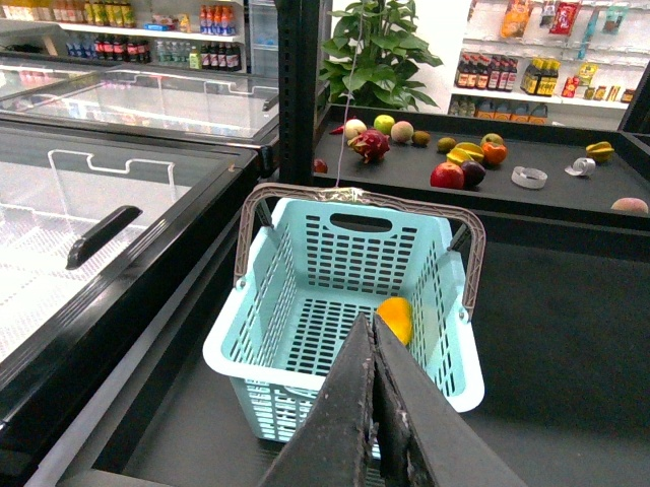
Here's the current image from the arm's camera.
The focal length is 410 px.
40 cm: is the spot at pixel (314, 29) farther than that from the camera? Yes or no?
=> Yes.
please estimate depth for the spot at pixel (598, 462)
Round it.
=> 54 cm.
Camera-to-spot at pixel (133, 272) range? Round it.
=> 56 cm.
I need the actual distance from the spot at pixel (598, 462) to the spot at pixel (436, 158), not the on-screen one. Round it.
=> 110 cm.
Of the spot at pixel (118, 440) and the spot at pixel (526, 172), which lies nearer to the camera?
=> The spot at pixel (118, 440).
Please compute the straight-line distance between the spot at pixel (133, 272) and the spot at pixel (526, 172). Round it.
=> 126 cm.
